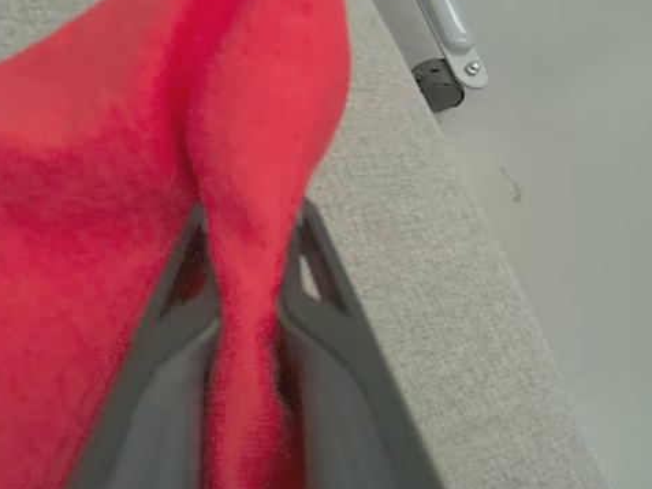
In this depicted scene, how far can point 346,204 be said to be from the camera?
24.1cm

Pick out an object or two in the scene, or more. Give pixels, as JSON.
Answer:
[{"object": "table leg bracket", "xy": [446, 2]}]

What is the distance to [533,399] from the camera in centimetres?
24.1

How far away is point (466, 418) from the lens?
0.748 feet

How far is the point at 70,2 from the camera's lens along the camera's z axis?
22.8 cm

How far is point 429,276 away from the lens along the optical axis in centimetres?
24.4

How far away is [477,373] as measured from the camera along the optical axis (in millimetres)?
237

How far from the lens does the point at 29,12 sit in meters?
0.22

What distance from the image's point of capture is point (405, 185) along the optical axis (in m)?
0.26
